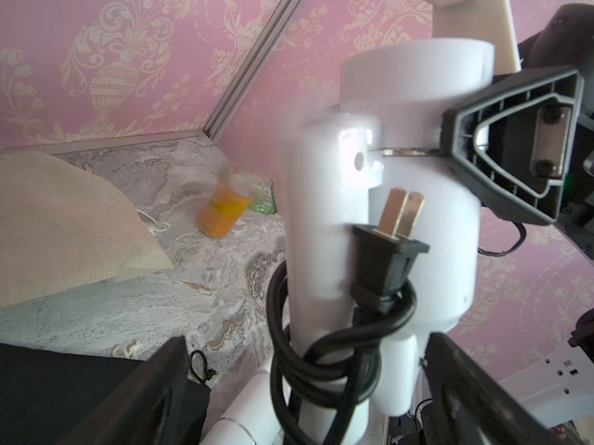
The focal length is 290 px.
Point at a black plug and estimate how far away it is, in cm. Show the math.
Position in the image: (386, 249)
Opposite edges: (357, 250), (420, 252)
Span in pixels = √((420 − 357)² + (252 − 250)²) = 63 px
Real span ≈ 2.0 cm
Depth = focal length × real span ÷ span in pixels = 290 × 2.0 ÷ 63 = 9.2 cm
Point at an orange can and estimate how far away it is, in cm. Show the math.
Position in the image: (231, 199)
Opposite edges: (205, 232), (245, 178)
Span in pixels = √((245 − 205)² + (232 − 178)²) = 67 px
Real span ≈ 12.2 cm
Depth = focal length × real span ÷ span in pixels = 290 × 12.2 ÷ 67 = 52.8 cm
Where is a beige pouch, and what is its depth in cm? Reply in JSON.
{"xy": [49, 231], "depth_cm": 32.7}
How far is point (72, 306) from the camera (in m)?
0.347
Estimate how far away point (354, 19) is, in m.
0.663
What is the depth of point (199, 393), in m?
0.355
